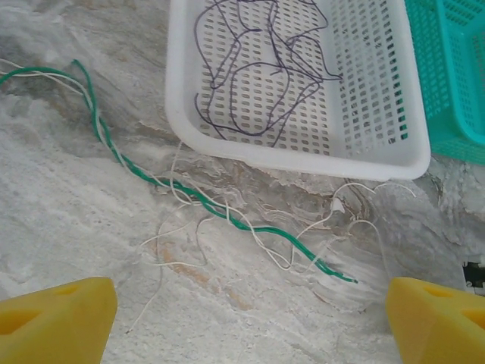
If the image were cropped to keep only x < width / 2, would the part of the teal basket @ [445, 56] be cut out? Answer: yes
Of two statements, 'the white basket @ [361, 128] is left of the centre' and 'the white basket @ [361, 128] is right of the centre', which is false, the second or the first? Answer: the first
